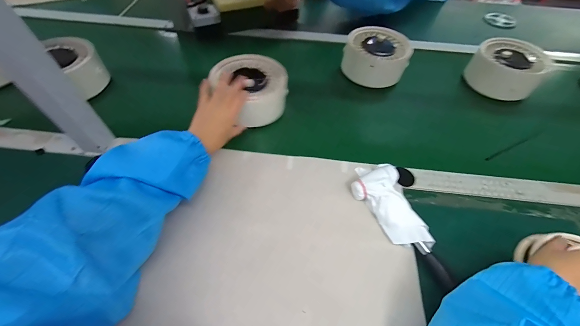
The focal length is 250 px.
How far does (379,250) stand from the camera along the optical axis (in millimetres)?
366

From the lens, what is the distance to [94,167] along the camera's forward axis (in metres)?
0.312

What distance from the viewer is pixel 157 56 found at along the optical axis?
70.0 centimetres

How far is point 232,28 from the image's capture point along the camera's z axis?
0.676 metres

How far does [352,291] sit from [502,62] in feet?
1.939

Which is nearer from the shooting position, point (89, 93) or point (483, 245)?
point (483, 245)

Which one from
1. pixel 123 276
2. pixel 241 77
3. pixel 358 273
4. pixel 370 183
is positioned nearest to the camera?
pixel 123 276

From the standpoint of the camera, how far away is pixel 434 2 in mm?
914

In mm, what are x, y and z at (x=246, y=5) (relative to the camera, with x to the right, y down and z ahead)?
(-111, -403, 653)

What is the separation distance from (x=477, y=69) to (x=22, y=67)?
3.488ft

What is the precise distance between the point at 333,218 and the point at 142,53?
0.650 meters

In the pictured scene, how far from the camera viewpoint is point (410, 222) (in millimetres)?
365

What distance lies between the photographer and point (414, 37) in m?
0.876

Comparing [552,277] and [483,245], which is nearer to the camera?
[552,277]

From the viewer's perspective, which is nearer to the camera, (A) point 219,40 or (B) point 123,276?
(B) point 123,276

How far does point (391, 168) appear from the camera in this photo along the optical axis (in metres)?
0.407

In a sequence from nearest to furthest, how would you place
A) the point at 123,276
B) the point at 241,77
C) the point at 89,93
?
1. the point at 123,276
2. the point at 241,77
3. the point at 89,93

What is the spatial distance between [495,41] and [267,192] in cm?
63.1

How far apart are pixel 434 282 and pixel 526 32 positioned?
3.522ft

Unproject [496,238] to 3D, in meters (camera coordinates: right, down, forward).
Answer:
(0.309, 0.112, 0.380)

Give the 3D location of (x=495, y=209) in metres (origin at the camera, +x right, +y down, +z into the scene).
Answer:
(0.330, 0.075, 0.409)

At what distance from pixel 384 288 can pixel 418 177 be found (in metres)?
0.200

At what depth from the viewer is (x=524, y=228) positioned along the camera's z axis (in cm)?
39.1
